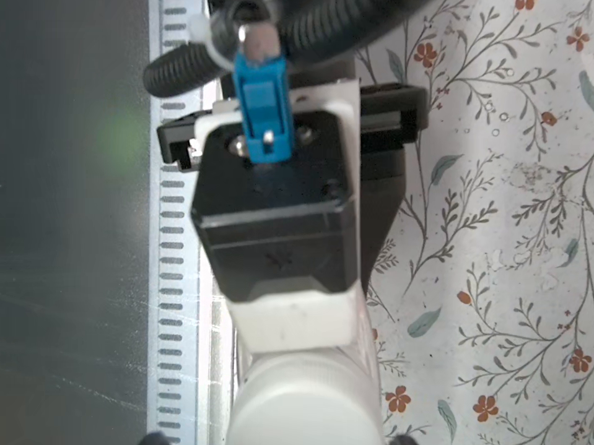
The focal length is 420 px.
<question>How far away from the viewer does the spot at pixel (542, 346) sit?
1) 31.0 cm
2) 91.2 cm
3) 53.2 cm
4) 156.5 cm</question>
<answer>1) 31.0 cm</answer>
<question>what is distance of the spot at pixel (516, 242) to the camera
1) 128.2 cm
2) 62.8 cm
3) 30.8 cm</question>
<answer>3) 30.8 cm</answer>
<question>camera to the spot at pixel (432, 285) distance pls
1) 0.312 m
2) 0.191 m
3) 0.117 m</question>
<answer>1) 0.312 m</answer>
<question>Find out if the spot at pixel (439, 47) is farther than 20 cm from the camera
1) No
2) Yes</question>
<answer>2) Yes</answer>
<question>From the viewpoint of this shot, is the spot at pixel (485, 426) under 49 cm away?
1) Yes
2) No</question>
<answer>1) Yes</answer>
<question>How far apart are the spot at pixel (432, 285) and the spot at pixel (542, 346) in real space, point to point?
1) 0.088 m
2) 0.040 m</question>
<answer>1) 0.088 m</answer>
